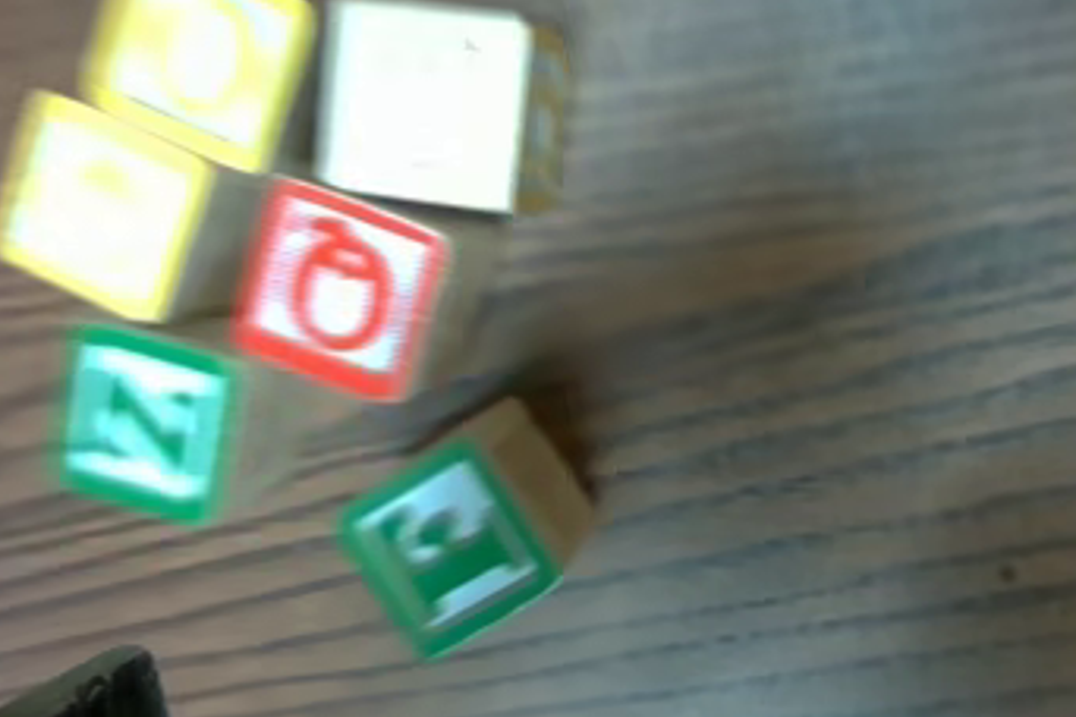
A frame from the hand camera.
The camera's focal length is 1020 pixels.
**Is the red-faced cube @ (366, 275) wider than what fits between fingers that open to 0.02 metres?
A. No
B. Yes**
B

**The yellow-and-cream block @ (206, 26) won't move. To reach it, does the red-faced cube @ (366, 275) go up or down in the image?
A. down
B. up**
B

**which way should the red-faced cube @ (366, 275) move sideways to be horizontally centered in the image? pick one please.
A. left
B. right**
B

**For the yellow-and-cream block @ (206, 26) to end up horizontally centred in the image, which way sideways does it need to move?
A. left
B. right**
B

